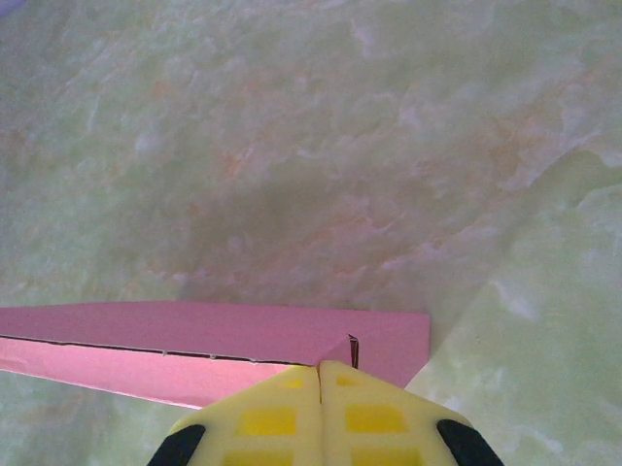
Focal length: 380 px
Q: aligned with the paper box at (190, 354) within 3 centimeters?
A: no
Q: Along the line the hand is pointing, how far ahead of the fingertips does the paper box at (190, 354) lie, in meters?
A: 0.026
